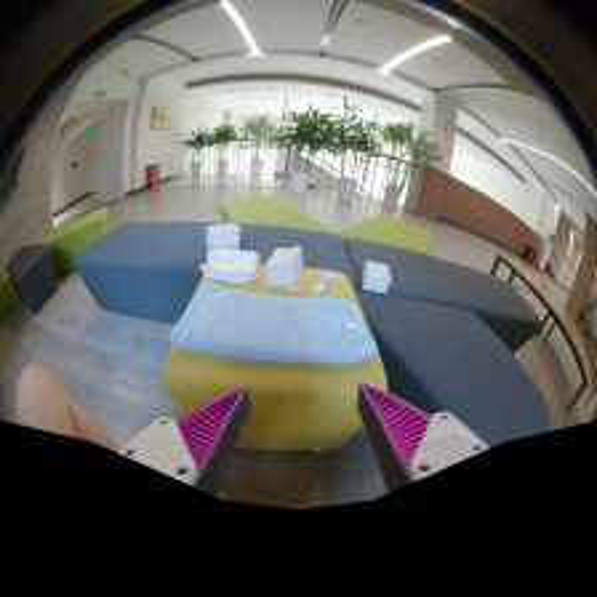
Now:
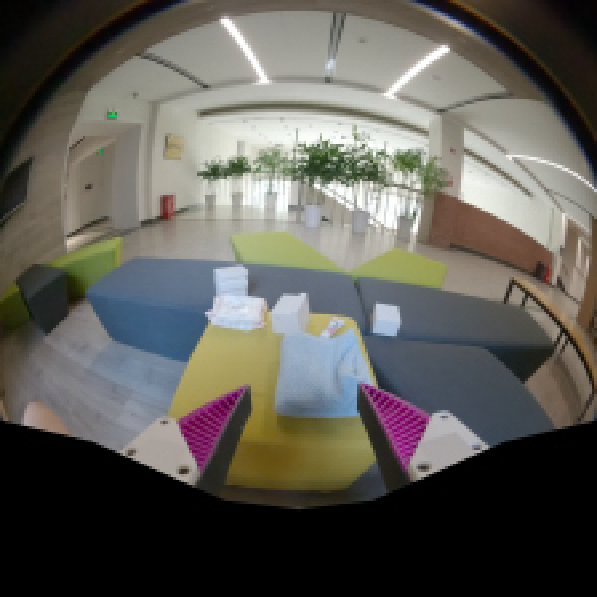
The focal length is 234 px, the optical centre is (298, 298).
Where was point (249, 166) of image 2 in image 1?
[235, 134]
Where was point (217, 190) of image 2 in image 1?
[202, 158]
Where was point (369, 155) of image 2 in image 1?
[358, 126]
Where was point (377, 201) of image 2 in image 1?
[364, 171]
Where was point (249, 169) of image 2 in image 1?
[235, 137]
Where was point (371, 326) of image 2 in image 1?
[362, 282]
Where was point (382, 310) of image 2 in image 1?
[372, 267]
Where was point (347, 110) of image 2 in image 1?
[339, 83]
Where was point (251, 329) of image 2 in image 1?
[246, 281]
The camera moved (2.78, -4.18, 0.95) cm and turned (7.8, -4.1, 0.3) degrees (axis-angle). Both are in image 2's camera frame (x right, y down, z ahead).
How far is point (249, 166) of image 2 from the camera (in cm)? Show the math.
In image 1: (235, 134)
Lens distortion: too large to triangulate
Estimated depth: about 568.6 cm
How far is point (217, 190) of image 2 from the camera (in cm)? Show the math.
In image 1: (202, 158)
Lens distortion: too large to triangulate
Estimated depth: about 626.0 cm
